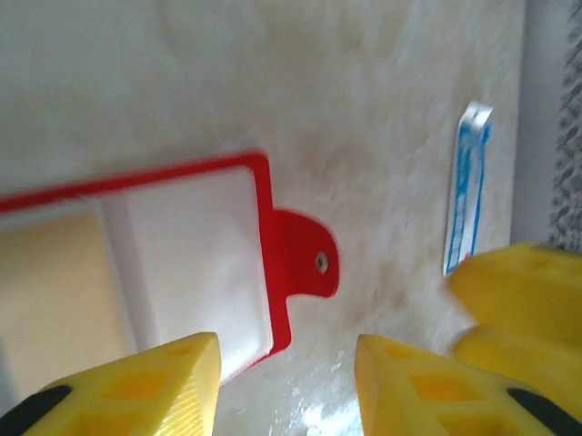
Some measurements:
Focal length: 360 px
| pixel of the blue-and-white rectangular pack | (466, 191) |
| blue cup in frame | no |
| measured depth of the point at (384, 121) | 26.4 centimeters |
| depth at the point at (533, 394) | 6.1 centimeters |
